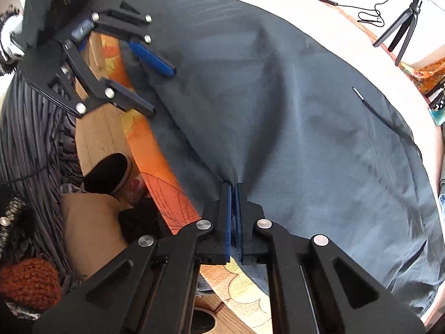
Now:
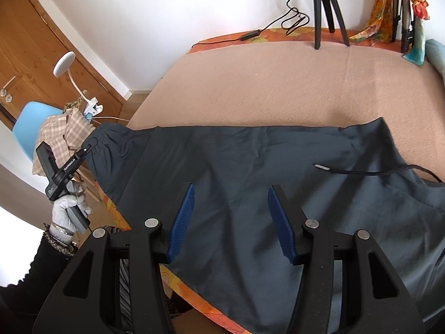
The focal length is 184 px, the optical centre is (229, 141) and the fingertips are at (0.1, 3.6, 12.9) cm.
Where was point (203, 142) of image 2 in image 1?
[261, 15]
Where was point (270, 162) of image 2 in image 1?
[316, 57]
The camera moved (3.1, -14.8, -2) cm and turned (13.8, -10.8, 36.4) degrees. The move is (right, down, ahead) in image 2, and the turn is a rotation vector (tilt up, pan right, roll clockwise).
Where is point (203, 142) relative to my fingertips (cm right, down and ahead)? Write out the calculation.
Match in image 1: (261, 15)
Lens distortion: too large to triangulate
Depth by eye ≈ 29.8 cm
Right of the camera = (x - centre x) * depth / focal length = (203 - 229) * 29.8 / 184 = -4.2 cm
Down from the camera = (y - centre y) * depth / focal length = (142 - 141) * 29.8 / 184 = 0.2 cm
Offset = (right, down, depth) - fingertips = (-4.2, 0.2, 29.8) - (0.1, 3.6, 12.9) = (-4.3, -3.4, 16.9) cm
Between the fingers? no
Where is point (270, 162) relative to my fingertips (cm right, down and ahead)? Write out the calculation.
Match in image 1: (316, 57)
Lens distortion: too large to triangulate
Depth by eye ≈ 23.4 cm
Right of the camera ≈ 5.3 cm
Down from the camera ≈ 2.8 cm
Offset = (right, down, depth) - fingertips = (5.3, 2.8, 23.4) - (0.1, 3.6, 12.9) = (5.2, -0.8, 10.5) cm
Between the fingers? no
